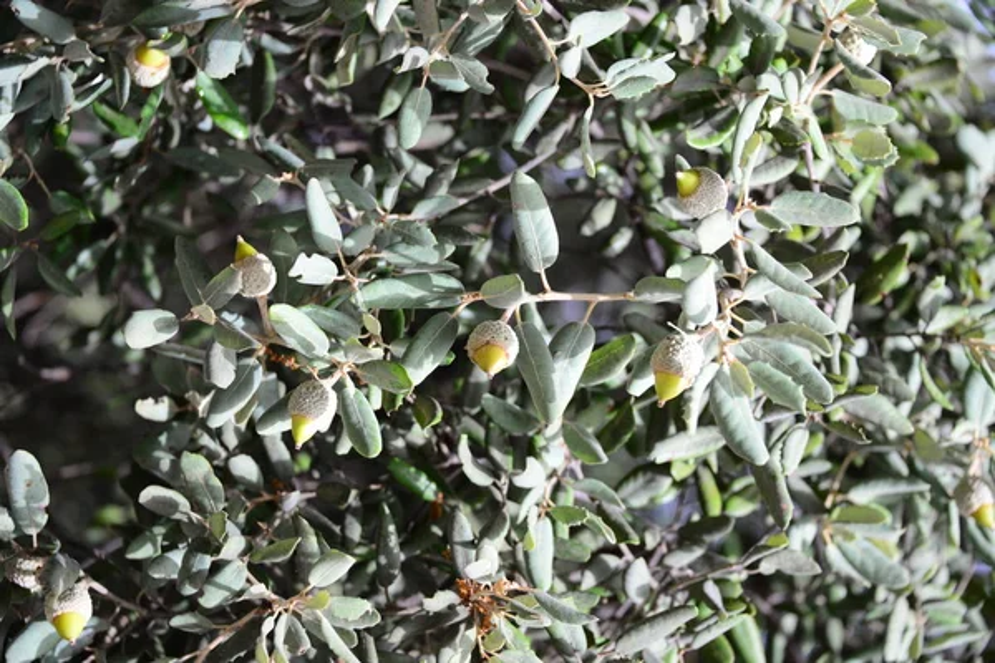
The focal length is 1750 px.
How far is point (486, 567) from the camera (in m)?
0.608
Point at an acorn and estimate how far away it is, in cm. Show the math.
Pixel: (675, 365)
Endpoints: (660, 405), (689, 335)
Span in the image = √((689 - 660)² + (405 - 335)²) = 76 px
Actual span ≈ 2.4 cm
Depth = focal length × actual span / span in the image = 1750 × 2.4 / 76 = 55.3 cm
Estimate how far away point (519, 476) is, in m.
0.634
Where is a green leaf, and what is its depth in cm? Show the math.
Pixel: (413, 292)
Endpoints: (362, 294), (461, 289)
Span in the image = √((461 - 362)² + (294 - 289)²) = 99 px
Actual span ≈ 3.4 cm
Depth = focal length × actual span / span in the image = 1750 × 3.4 / 99 = 60.1 cm
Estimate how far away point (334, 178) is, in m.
0.639
